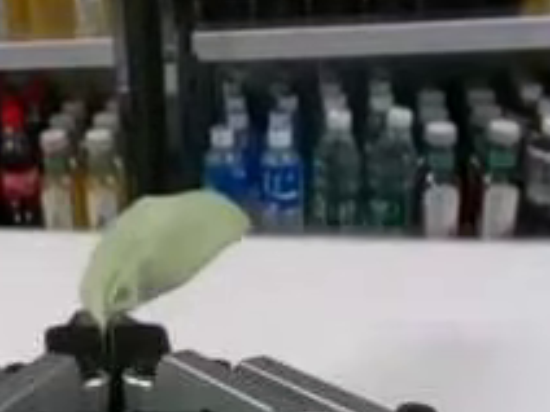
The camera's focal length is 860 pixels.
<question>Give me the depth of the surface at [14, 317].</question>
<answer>1.5 ft</answer>
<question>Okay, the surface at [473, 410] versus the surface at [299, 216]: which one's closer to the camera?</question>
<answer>The surface at [473, 410]</answer>
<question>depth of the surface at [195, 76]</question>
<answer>4.0 ft</answer>
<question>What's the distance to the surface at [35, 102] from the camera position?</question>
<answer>4.4 ft</answer>
